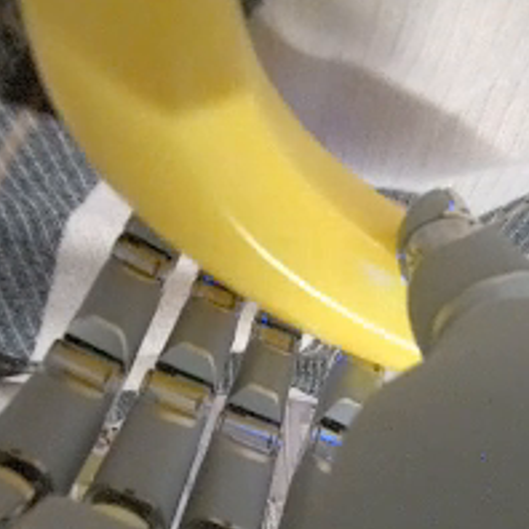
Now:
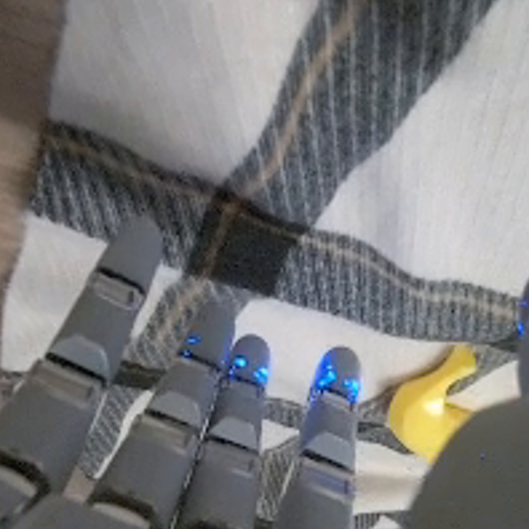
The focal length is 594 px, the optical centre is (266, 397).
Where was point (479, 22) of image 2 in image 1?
out of view
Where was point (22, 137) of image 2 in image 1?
out of view
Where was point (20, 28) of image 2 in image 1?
out of view
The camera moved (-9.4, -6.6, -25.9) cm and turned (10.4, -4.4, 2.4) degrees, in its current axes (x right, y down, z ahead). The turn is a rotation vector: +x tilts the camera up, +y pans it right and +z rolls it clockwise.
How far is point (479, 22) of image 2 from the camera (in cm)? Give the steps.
Same point in image 1: out of view, so can't triangulate
Depth by eye ≈ 14.5 cm
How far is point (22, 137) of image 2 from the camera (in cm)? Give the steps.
Same point in image 1: out of view, so can't triangulate
Depth by eye ≈ 18.5 cm
